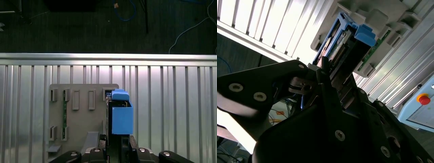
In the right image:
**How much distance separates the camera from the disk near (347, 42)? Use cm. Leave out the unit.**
13.0

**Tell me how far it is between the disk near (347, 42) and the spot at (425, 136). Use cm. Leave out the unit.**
247.3

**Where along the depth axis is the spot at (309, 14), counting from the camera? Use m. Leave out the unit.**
0.351

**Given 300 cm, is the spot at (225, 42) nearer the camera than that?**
Yes

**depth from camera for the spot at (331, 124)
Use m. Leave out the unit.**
0.070

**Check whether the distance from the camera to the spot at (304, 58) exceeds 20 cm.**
Yes

